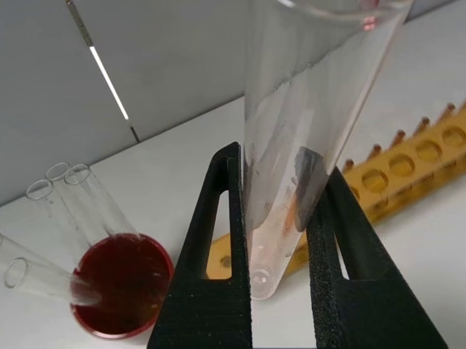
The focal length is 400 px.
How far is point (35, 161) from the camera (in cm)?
42.0
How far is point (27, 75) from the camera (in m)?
0.337
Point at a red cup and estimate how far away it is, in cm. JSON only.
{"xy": [126, 266], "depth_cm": 34.6}
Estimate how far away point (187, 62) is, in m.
0.411
